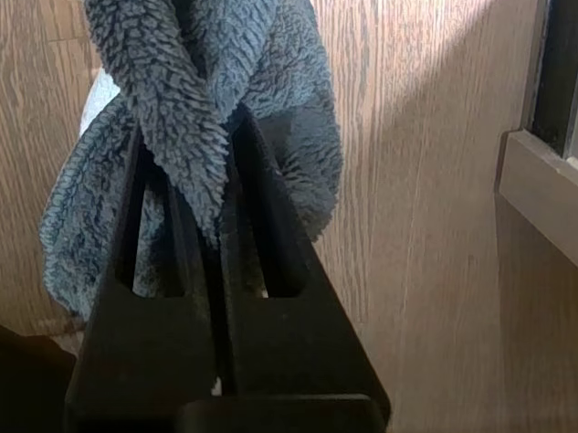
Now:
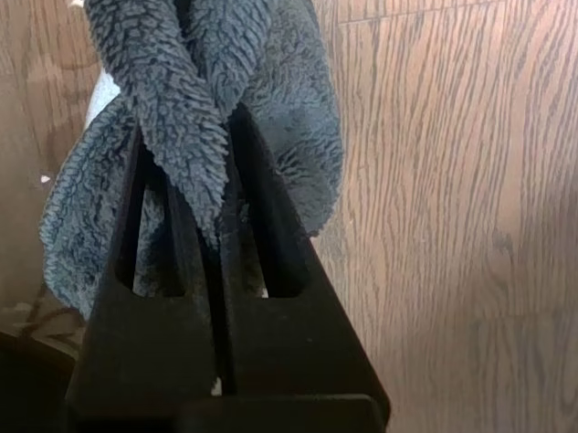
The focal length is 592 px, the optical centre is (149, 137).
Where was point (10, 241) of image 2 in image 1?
out of view
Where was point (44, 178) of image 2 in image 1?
out of view
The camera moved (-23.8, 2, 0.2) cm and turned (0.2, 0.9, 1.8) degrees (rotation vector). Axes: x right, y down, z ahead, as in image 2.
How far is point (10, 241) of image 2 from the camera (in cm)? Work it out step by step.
Match in image 1: out of view, so can't triangulate
Depth by eye ~ 54.0 cm
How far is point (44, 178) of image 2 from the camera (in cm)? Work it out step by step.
Match in image 1: out of view, so can't triangulate
Depth by eye ~ 51.6 cm
